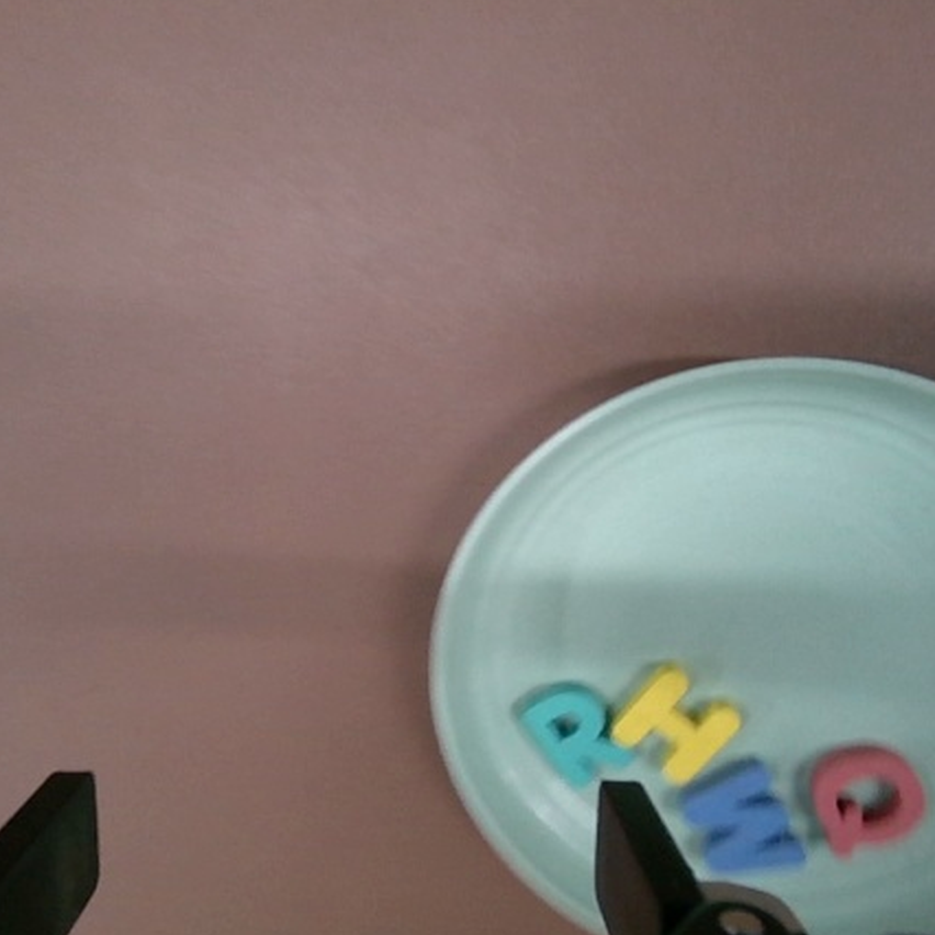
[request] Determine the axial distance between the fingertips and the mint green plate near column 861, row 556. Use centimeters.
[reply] 9.8
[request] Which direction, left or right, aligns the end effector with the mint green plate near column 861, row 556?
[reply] right
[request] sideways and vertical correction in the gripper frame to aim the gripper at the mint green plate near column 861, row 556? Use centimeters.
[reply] right 15.1; up 3.7
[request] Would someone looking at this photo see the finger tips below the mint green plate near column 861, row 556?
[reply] yes
